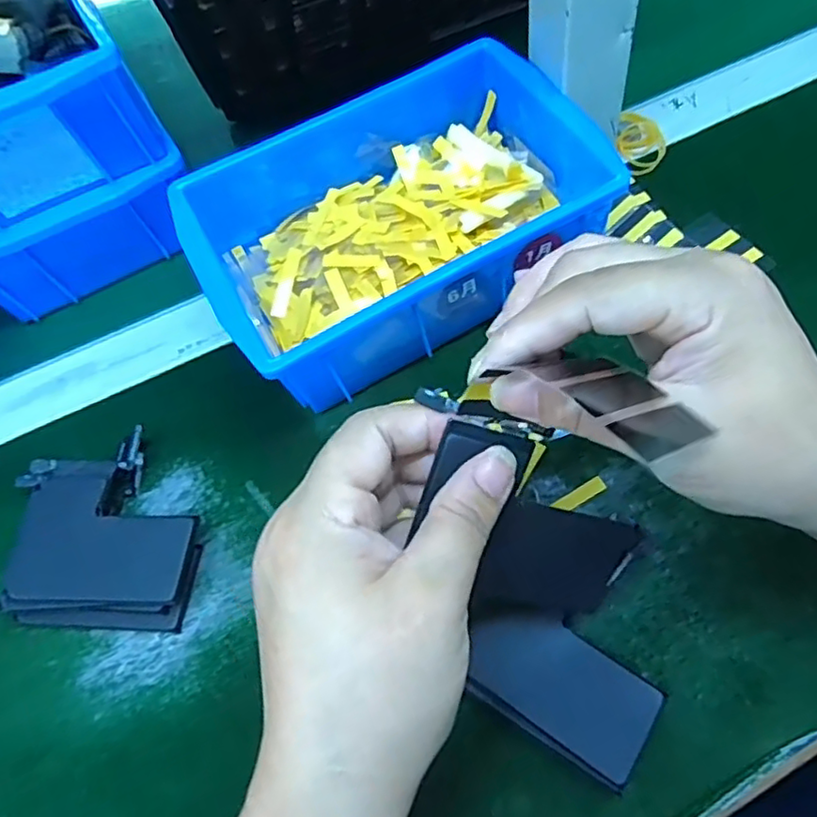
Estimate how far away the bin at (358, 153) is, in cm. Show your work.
Edges: (214, 314), (596, 123)
True size ≈ 22.7 cm
Apparent size = √((596 - 214)² + (314 - 123)²) = 427 px
Focal length ≈ 620 px
Distance = focal length × true size / apparent size = 620 × 22.7 / 427 = 33.0 cm
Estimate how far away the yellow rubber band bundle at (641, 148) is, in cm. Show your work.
Edges: (637, 113), (637, 177)
True size ≈ 4.0 cm
Apparent size = 177 - 113 = 64 px
Distance = focal length × true size / apparent size = 620 × 4.0 / 64 = 38.8 cm
